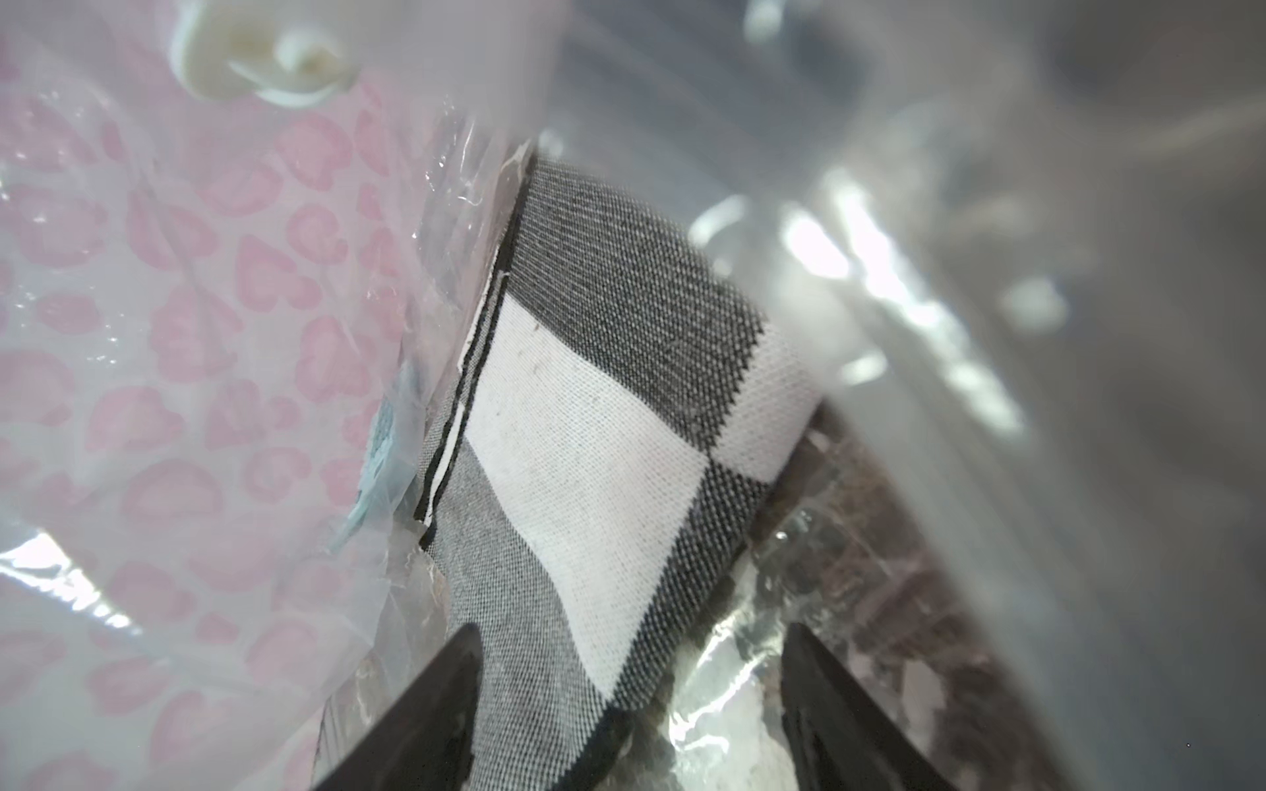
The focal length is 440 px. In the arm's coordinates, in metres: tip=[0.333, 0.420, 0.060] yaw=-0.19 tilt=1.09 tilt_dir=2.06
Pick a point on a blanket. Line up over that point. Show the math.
Blanket: at (617, 424)
Spot straight below the gripper: (757, 626)
Error right in the image ≈ -0.046 m
Error up in the image ≈ 0.060 m
Image right, in the arm's axes = (cos(yaw), sin(yaw)) = (cos(-0.19), sin(-0.19)) = (0.982, -0.189)
Image up, in the arm's axes = (-sin(yaw), cos(yaw)) = (0.189, 0.982)
Move = error right × image right + error up × image up = -0.046 × (0.982, -0.189) + 0.060 × (0.189, 0.982) = (-0.034, 0.068) m
Target = tip + move = (0.333, 0.420) + (-0.034, 0.068) = (0.299, 0.488) m
Distance to move = √((-0.034)² + 0.068²) = 0.076 m
Lined up already (within 0.02 m)? 0.076 ≥ 0.02, so no
